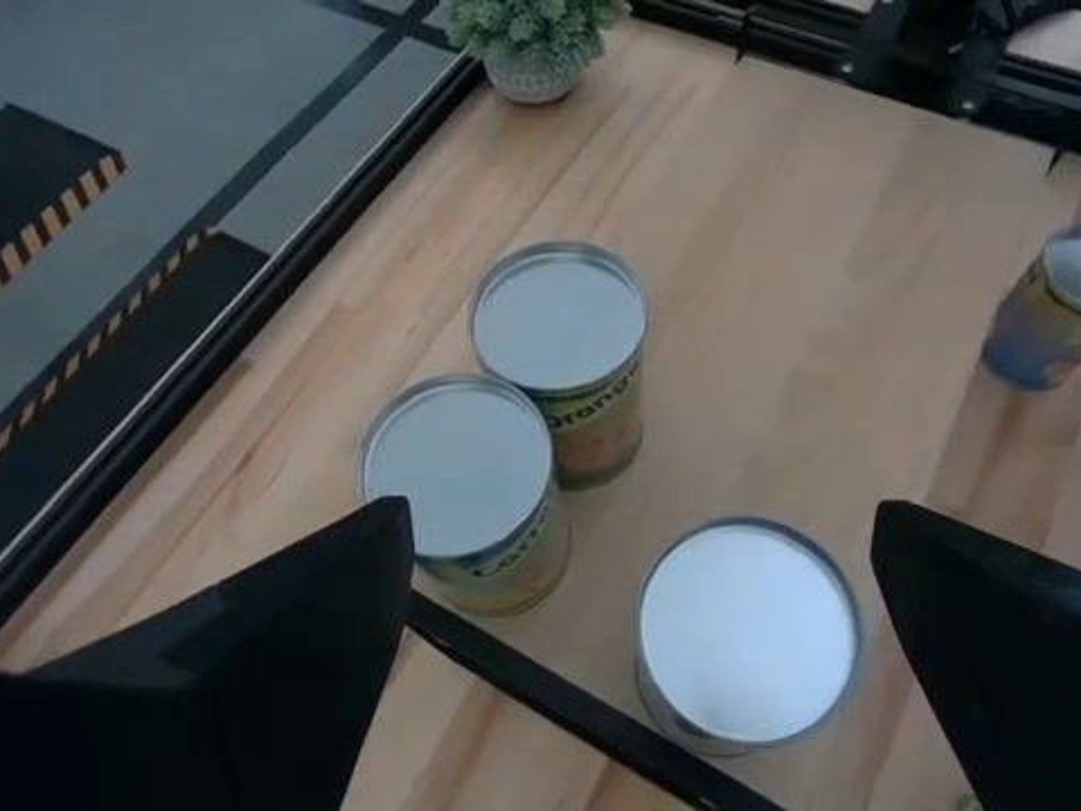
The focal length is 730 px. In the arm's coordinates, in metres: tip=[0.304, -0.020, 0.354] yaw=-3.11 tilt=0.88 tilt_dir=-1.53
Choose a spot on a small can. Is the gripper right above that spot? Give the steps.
Small can: pixel (557, 307)
Where the gripper would land: (625, 718)
Gap right in the image ~ -0.025 m
Gap up in the image ~ 0.137 m
Image right, in the arm's axes = (cos(yaw), sin(yaw)) = (cos(-3.11), sin(-3.11)) = (-1.000, -0.032)
Image up, in the arm's axes = (-sin(yaw), cos(yaw)) = (0.032, -1.000)
Move = gap right * image right + gap up * image up = -0.025 * (-1.000, -0.032) + 0.137 * (0.032, -1.000) = (0.029, -0.136) m
Goal = tip + move = (0.304, -0.020) + (0.029, -0.136) = (0.333, -0.156) m
Distance to move = sqrt(0.029**2 + (-0.136)**2) = 0.139 m
Lined up (within 0.02 m)? 0.139 >= 0.02, so no
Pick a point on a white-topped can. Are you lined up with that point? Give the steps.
White-topped can: pixel (748, 627)
Where the gripper would land: (625, 718)
Gap right in the image ~ 0.036 m
Gap up in the image ~ 0.017 m
Image right, in the arm's axes = (cos(yaw), sin(yaw)) = (cos(-3.11), sin(-3.11)) = (-1.000, -0.032)
Image up, in the arm's axes = (-sin(yaw), cos(yaw)) = (0.032, -1.000)
Move = gap right * image right + gap up * image up = 0.036 * (-1.000, -0.032) + 0.017 * (0.032, -1.000) = (-0.035, -0.018) m
Goal = tip + move = (0.304, -0.020) + (-0.035, -0.018) = (0.269, -0.038) m
Distance to move = sqrt((-0.035)**2 + (-0.018)**2) = 0.039 m
Lined up (within 0.02 m)? 0.039 >= 0.02, so no
